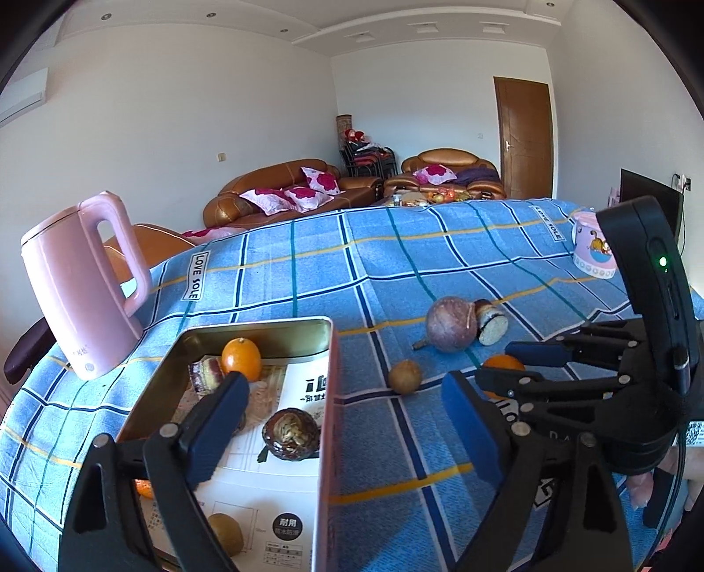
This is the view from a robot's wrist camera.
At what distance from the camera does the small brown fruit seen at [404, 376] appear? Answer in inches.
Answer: ~7.3 inches
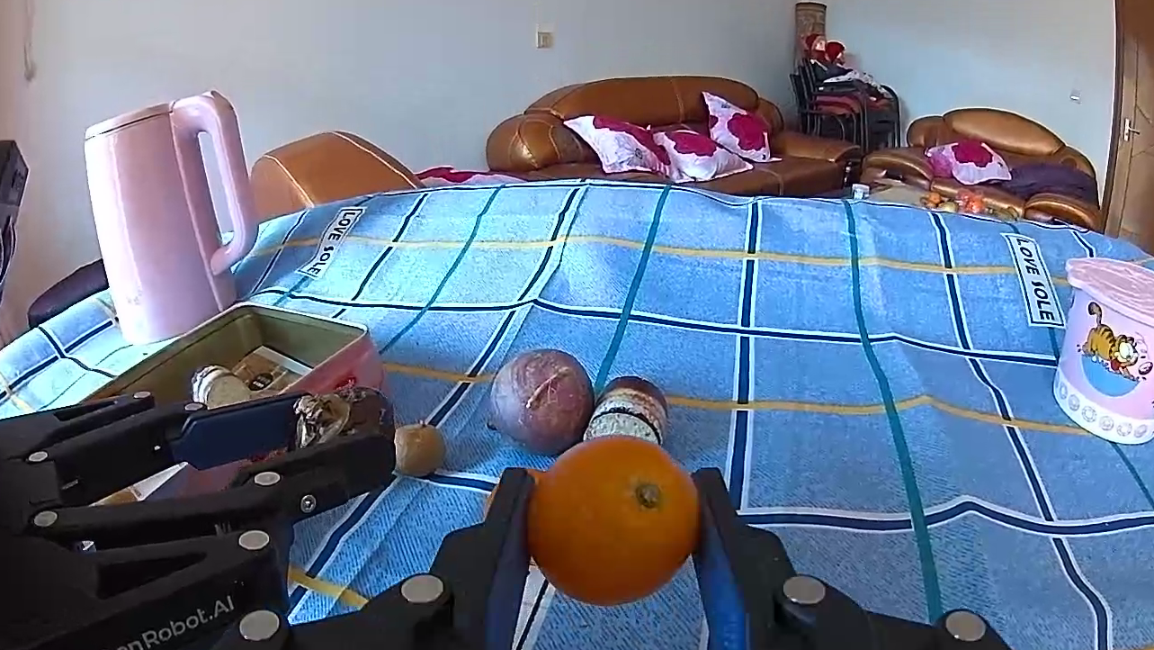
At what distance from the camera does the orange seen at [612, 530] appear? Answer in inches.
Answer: ~3.7 inches
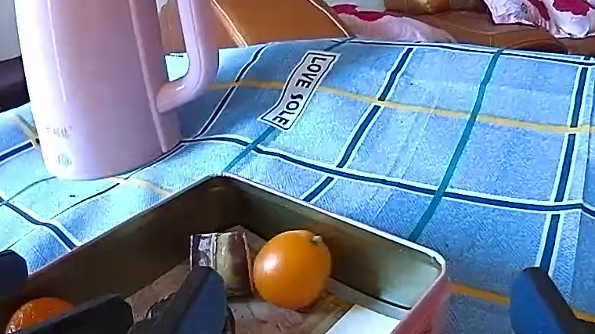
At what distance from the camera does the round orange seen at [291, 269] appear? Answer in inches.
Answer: ~8.3 inches
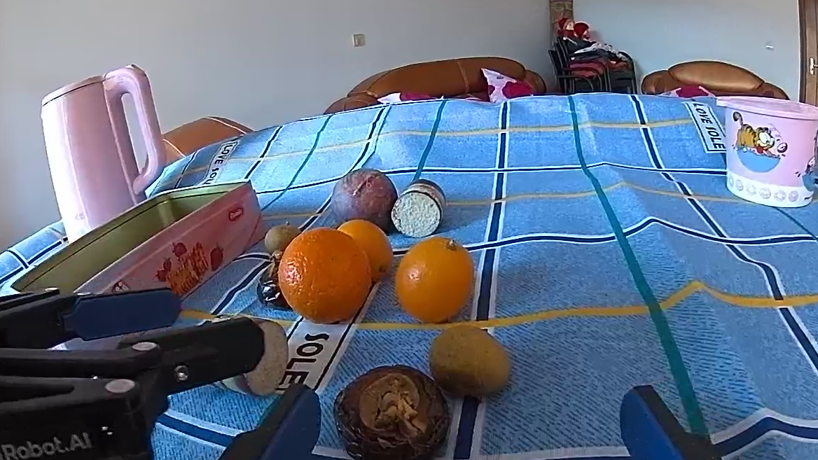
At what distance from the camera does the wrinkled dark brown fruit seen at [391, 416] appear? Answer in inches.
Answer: ~4.7 inches
